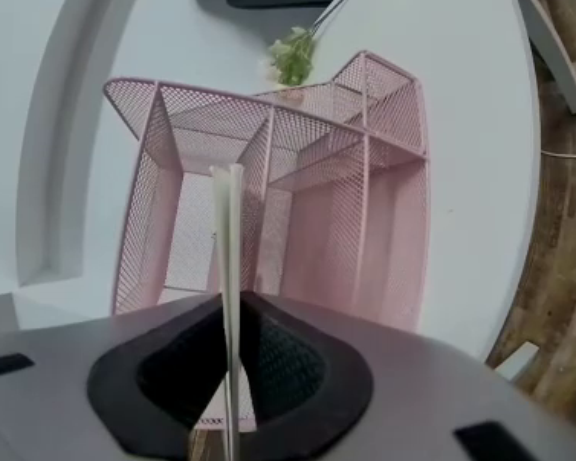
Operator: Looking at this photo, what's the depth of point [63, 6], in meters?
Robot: Approx. 0.256 meters.
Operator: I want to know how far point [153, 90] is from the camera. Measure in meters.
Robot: Approx. 0.107 meters.
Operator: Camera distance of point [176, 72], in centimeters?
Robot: Approx. 55.9 centimeters.
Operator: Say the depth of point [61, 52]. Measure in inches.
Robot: Approx. 13.6 inches.
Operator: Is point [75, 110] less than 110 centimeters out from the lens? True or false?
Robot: True.
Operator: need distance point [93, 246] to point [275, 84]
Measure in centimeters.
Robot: Approx. 77.0 centimeters.
